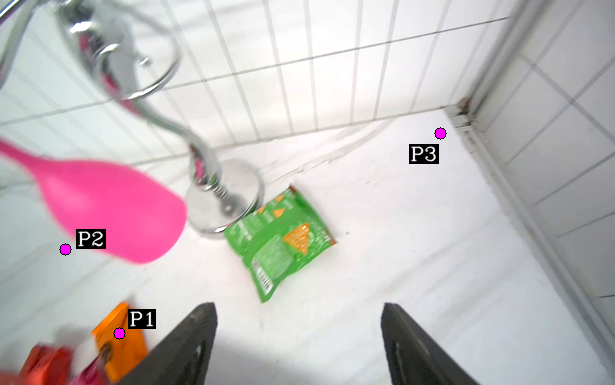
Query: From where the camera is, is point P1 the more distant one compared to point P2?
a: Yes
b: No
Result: b
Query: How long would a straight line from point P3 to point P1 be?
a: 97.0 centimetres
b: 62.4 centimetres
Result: b
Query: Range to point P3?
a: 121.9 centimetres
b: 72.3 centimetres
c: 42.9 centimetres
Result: c
